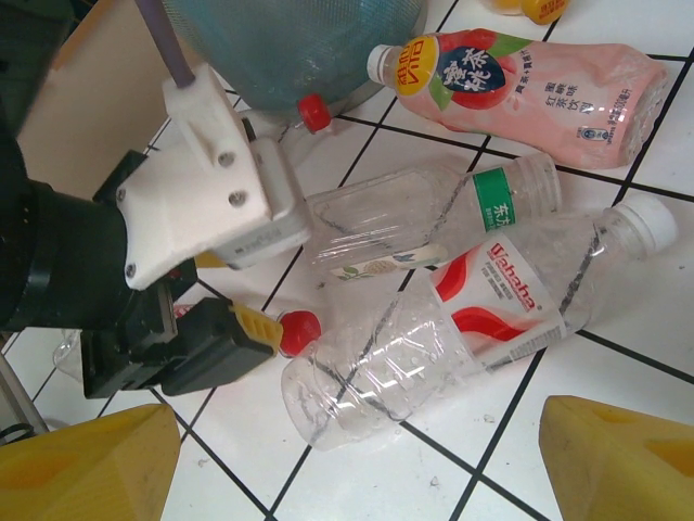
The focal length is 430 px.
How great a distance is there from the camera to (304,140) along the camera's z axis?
0.414 metres

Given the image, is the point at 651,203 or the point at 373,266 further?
the point at 373,266

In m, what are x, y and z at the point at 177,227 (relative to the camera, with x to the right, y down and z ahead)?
(-0.065, -0.014, 0.163)

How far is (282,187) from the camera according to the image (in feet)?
0.537

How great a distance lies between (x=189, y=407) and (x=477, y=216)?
0.269 meters

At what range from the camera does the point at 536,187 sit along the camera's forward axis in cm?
25.5

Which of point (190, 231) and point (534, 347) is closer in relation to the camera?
point (190, 231)

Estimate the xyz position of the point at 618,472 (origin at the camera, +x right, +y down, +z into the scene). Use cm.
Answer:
(4.3, 3.3, 6.7)

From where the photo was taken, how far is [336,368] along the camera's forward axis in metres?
0.244

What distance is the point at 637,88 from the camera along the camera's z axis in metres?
0.224

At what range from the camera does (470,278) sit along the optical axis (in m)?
0.223

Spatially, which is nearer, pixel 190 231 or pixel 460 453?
pixel 190 231

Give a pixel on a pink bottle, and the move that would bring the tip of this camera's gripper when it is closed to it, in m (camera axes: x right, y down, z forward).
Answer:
(522, 76), offset (0.106, -0.151, 0.170)

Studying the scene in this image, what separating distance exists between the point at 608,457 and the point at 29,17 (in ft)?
0.522

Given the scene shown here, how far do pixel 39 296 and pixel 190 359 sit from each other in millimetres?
66

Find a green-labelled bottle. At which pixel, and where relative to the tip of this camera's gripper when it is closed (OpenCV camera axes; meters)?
(435,218), offset (0.059, -0.066, 0.203)

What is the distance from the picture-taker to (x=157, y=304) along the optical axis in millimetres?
175

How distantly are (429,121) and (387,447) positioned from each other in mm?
255

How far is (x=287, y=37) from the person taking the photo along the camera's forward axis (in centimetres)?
33.3
